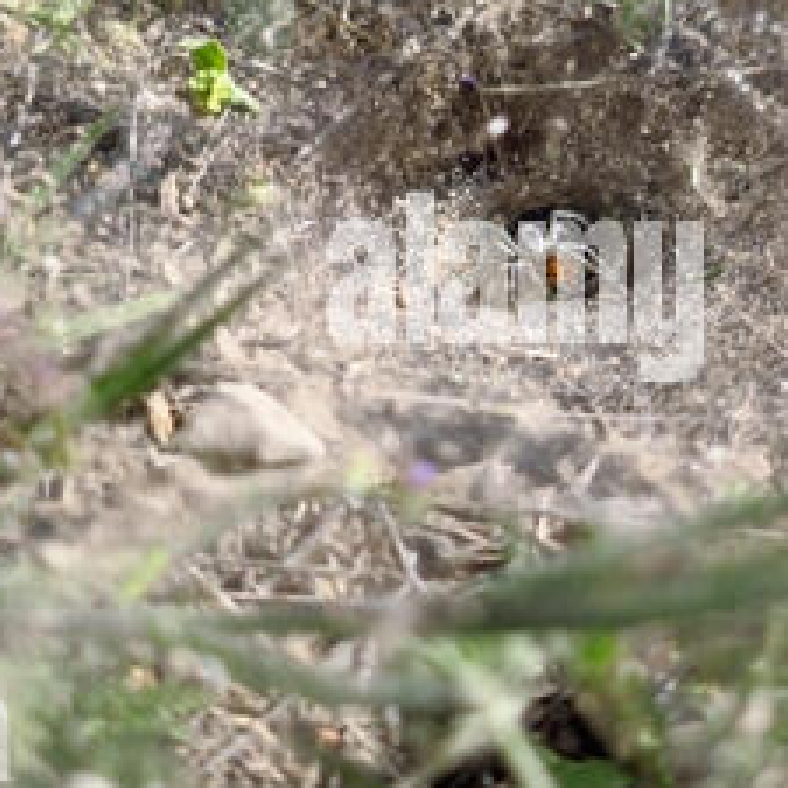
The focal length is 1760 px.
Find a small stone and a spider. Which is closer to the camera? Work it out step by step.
Small stone: at (246, 432), depth ≈ 53.1 cm
Spider: at (551, 250), depth ≈ 64.6 cm
Comparison: 53.1 < 64.6
Closer to the camera: small stone
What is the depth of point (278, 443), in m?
0.53
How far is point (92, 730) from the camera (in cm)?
45.8
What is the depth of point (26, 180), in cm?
57.8
